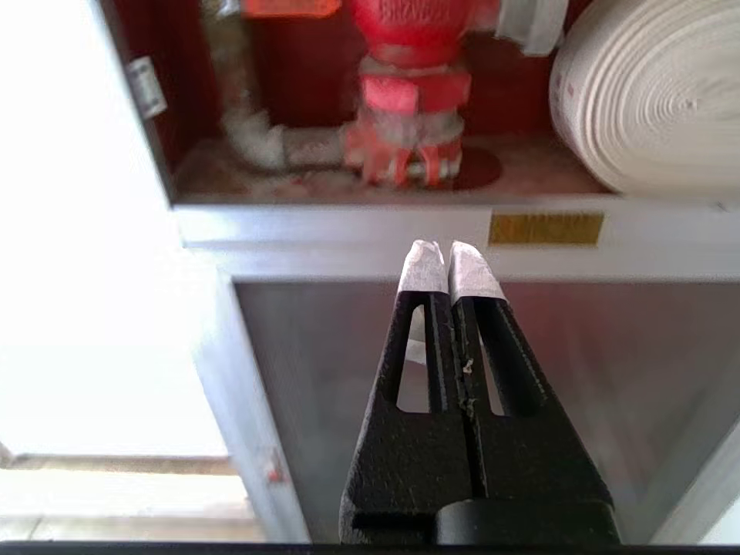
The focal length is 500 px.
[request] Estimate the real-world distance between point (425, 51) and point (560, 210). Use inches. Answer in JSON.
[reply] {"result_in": 6.9}
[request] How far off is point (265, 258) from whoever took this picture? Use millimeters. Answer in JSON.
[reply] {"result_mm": 488}
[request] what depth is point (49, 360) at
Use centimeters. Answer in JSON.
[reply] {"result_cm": 98.7}
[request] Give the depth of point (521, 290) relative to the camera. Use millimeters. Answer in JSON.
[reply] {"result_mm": 487}
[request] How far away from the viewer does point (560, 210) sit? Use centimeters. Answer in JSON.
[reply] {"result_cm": 42.5}
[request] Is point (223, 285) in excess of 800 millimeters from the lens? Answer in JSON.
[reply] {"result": false}
